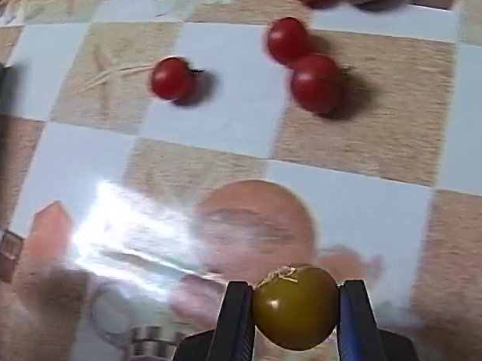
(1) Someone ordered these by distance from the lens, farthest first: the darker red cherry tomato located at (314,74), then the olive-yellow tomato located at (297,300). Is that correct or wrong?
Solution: correct
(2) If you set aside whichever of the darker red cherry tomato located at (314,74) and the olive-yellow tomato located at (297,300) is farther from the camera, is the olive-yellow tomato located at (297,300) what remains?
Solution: yes
